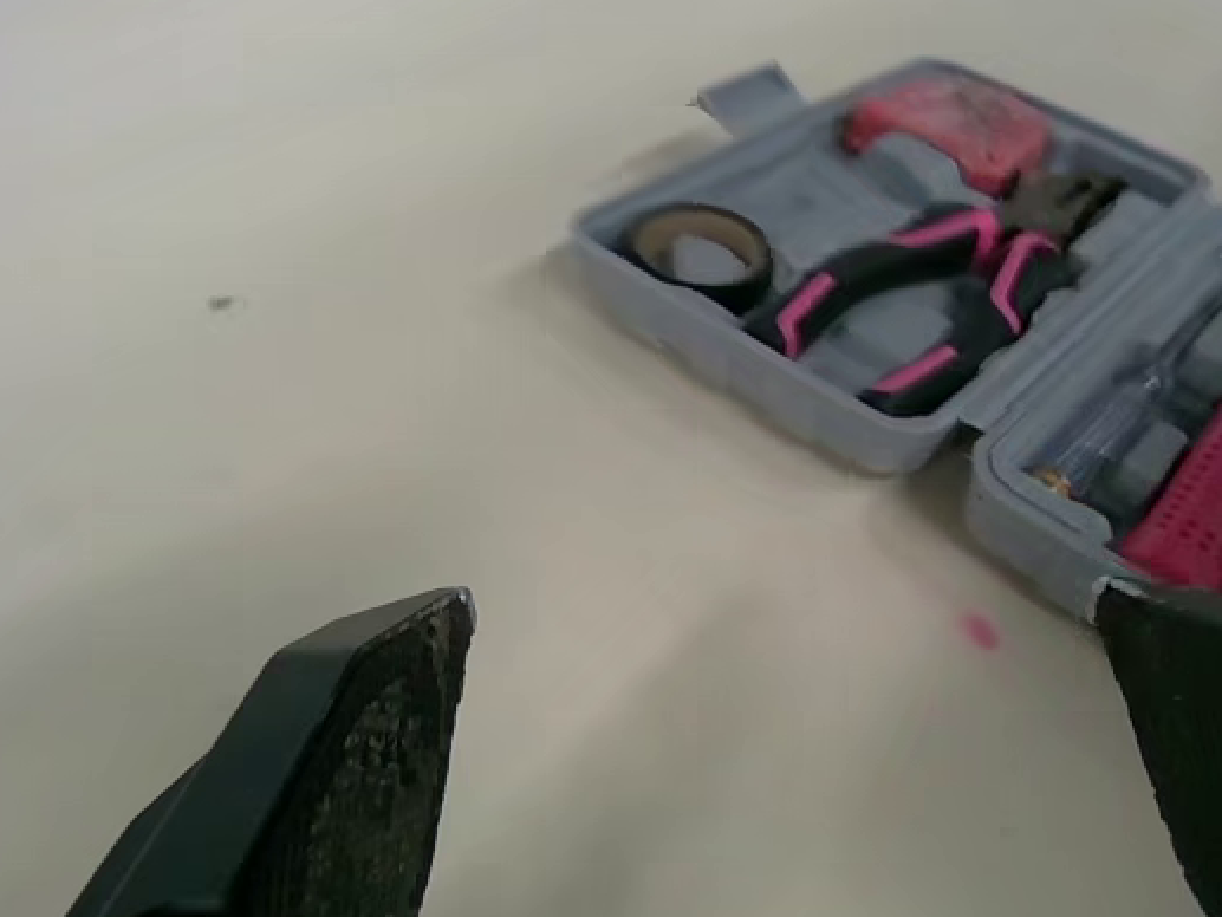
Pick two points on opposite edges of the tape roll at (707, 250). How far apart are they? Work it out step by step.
True size: about 4.0 cm
Endpoints: (638, 219), (771, 280)
Size in pixels = sqrt((771 - 638)^2 + (280 - 219)^2) = 146 px
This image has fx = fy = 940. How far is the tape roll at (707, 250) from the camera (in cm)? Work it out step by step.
Depth = focal length * true size / size in pixels = 940 * 4.0 / 146 = 25.8 cm
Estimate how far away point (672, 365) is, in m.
0.225
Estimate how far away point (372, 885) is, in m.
0.071
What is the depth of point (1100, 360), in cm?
23.2
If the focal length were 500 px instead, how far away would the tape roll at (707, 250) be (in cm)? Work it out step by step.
Depth = focal length * true size / size in pixels = 500 * 4.0 / 146 = 13.7 cm
